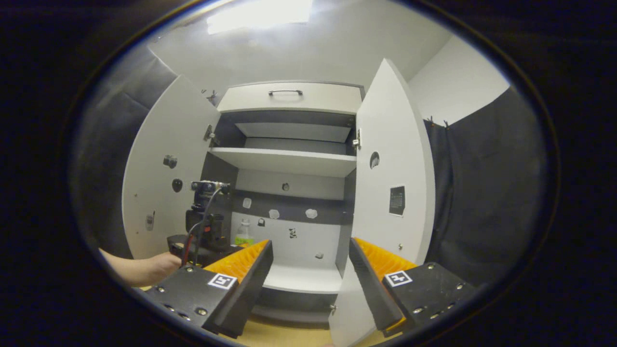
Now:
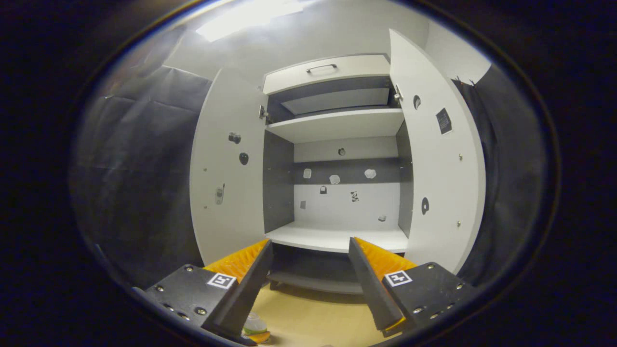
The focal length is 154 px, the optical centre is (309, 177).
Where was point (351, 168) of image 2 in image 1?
[293, 205]
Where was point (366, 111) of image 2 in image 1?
[316, 154]
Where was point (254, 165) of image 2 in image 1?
[187, 193]
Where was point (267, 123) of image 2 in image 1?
[211, 145]
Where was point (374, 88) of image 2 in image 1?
[335, 126]
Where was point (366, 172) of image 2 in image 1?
[307, 212]
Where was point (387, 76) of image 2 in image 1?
[353, 115]
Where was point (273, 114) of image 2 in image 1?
[223, 133]
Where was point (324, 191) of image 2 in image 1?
[262, 223]
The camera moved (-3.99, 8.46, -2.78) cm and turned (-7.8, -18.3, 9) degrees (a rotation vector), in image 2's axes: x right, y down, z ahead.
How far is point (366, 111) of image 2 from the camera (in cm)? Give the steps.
Same point in image 1: (316, 154)
Lens distortion: too large to triangulate
Estimated depth ≈ 40.0 cm
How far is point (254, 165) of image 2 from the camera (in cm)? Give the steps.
Same point in image 1: (187, 193)
Lens distortion: too large to triangulate
Estimated depth ≈ 47.4 cm
